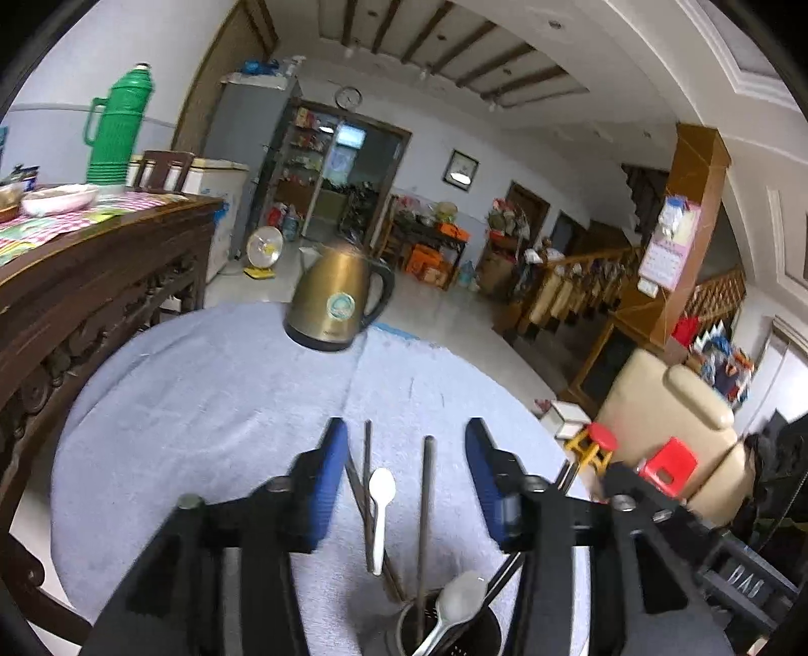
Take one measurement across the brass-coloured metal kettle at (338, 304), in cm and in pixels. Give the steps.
Actual span ~ 20.9 cm
Edges: (328, 351), (352, 244)
Span in pixels = sqrt((352 - 328)**2 + (351 - 244)**2) = 110 px
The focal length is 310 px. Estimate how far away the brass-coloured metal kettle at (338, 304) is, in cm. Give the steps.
Depth = focal length * actual span / span in pixels = 310 * 20.9 / 110 = 58.9 cm
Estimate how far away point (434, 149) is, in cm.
384.7
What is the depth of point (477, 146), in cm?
389.8
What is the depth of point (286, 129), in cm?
236.4
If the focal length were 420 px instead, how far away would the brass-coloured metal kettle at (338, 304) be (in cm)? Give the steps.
Depth = focal length * actual span / span in pixels = 420 * 20.9 / 110 = 79.8 cm
